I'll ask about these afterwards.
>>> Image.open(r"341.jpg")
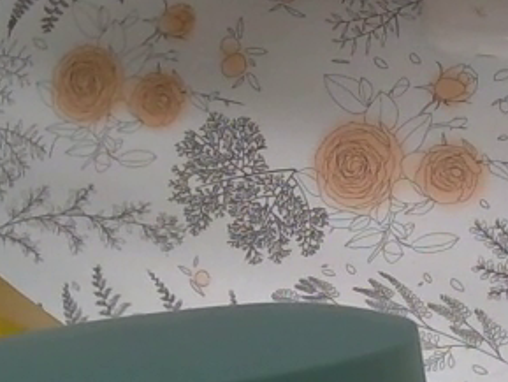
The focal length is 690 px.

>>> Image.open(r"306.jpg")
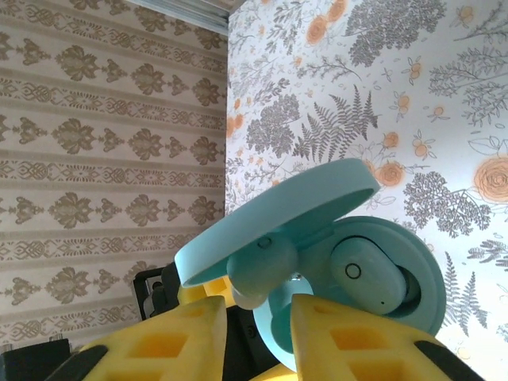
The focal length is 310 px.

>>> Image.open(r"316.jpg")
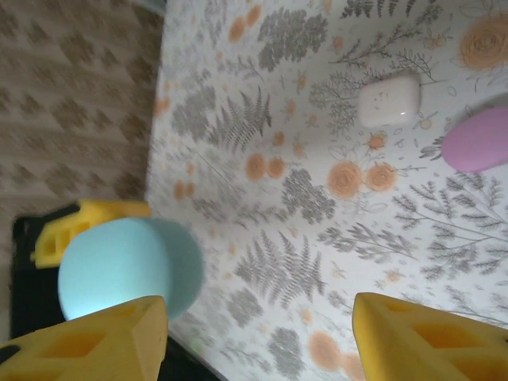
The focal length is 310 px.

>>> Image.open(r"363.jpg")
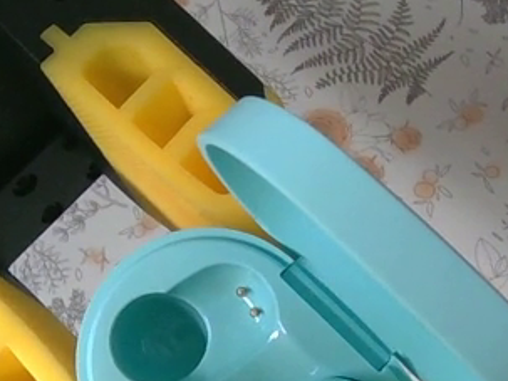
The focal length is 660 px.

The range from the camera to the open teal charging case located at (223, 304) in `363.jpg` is 4.1 in.
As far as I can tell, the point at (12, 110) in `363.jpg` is 5.7 in from the camera.
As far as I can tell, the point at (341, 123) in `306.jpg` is 16.6 in from the camera.
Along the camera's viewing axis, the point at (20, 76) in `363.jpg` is 5.5 in out.
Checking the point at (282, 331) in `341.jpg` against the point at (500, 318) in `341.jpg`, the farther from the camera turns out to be the point at (500, 318) in `341.jpg`.
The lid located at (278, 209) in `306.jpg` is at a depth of 2.6 in.
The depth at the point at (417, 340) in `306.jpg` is 2.5 in.
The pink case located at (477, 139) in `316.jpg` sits 9.2 in from the camera.
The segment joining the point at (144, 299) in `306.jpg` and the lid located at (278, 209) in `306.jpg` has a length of 4.7 in.
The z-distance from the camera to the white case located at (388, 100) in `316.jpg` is 11.5 in.
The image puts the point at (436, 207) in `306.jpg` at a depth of 12.4 in.
